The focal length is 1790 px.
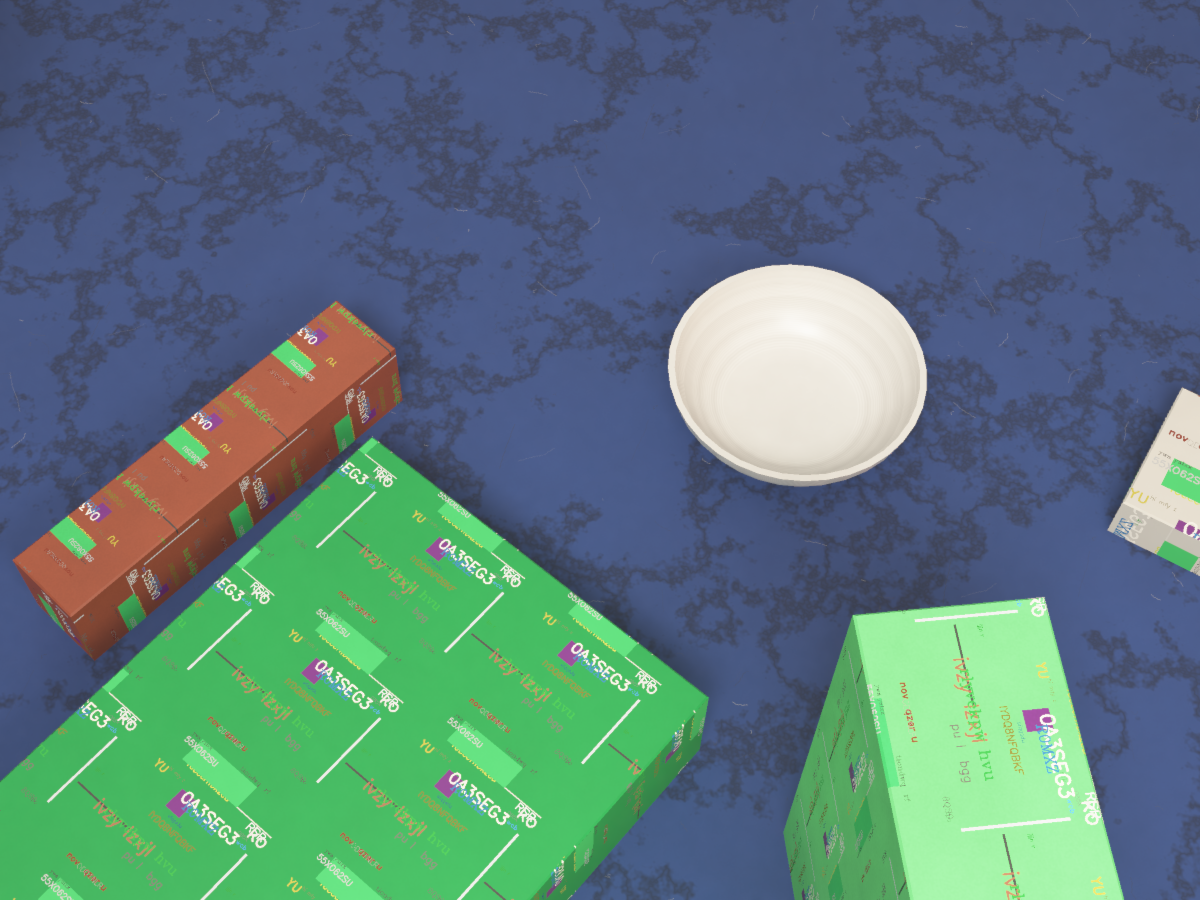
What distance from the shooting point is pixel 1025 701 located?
54.1 cm

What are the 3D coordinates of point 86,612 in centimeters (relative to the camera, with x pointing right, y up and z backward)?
(-21.1, -6.7, -73.5)

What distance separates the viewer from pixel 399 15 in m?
0.96

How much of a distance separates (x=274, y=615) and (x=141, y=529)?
0.08m

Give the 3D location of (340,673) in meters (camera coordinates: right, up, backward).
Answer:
(-0.102, -0.088, -0.703)

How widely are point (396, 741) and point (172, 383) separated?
0.789ft

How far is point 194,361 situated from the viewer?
84.5cm

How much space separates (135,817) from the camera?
2.205 ft

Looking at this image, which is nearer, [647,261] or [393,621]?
[393,621]

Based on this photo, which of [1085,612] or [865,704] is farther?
[1085,612]

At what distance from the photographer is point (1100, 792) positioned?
0.74 meters

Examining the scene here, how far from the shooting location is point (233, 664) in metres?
0.70

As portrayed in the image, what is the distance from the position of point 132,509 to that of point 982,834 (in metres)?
0.40

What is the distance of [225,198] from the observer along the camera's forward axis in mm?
896

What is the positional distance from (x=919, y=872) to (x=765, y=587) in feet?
0.93

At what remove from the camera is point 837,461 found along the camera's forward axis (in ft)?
2.67

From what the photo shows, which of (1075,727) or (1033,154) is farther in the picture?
(1033,154)
